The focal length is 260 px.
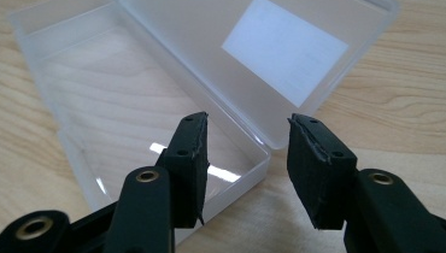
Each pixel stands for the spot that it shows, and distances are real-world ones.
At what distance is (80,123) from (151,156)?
0.05 m

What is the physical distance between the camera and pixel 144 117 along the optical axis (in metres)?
0.15

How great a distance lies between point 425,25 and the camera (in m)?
0.18

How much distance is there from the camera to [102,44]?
196mm

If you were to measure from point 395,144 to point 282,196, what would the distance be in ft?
0.21

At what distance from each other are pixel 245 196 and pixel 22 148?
0.406ft

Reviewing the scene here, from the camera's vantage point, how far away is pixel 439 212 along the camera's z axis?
11.0 centimetres

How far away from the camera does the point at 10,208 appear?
12.4 cm

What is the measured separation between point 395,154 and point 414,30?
0.11 meters

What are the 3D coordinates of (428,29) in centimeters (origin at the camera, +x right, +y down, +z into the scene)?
(14.6, -6.9, 18.2)

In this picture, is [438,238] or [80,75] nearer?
[438,238]

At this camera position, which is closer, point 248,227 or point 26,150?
point 248,227

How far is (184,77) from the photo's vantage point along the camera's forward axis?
0.16m

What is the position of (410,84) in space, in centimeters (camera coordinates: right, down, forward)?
(11.2, -2.5, 15.3)

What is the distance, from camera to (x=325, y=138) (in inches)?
3.10

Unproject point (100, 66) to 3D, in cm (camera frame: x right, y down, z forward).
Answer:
(-8.4, -4.1, 18.1)

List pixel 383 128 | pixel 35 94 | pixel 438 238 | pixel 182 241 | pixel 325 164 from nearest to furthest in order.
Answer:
pixel 438 238
pixel 325 164
pixel 182 241
pixel 383 128
pixel 35 94

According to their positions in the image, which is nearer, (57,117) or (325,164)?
(325,164)

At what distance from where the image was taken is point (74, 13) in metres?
0.21

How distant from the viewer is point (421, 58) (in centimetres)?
16.6

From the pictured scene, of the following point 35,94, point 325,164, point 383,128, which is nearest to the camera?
point 325,164

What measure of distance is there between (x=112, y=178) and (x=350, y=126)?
0.12m

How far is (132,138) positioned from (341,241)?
0.11m
